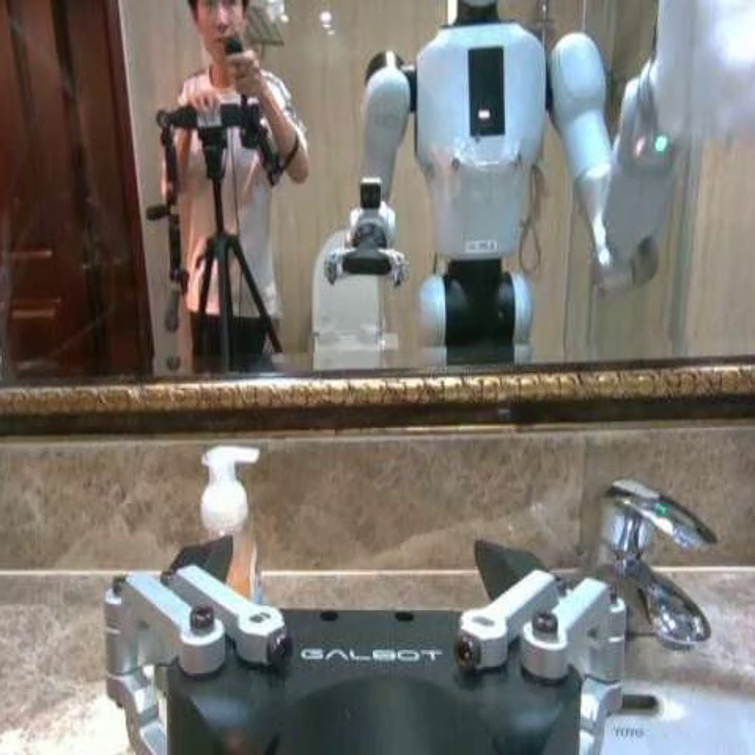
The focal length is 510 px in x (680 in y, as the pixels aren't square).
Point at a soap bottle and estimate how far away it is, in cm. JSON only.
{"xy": [222, 504], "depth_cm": 45.4}
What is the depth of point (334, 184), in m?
2.633
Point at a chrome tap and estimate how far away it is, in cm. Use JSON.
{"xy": [639, 511], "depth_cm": 42.9}
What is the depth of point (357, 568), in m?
0.573
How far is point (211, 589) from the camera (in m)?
0.136
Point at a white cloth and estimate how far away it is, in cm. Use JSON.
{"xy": [740, 63], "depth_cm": 46.6}
